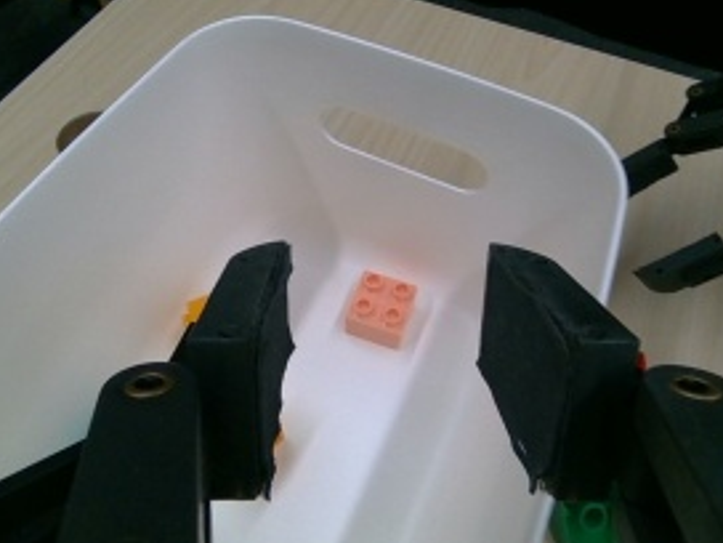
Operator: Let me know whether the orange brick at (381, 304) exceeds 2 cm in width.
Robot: Yes
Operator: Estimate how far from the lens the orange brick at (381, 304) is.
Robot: Approximately 311 mm.
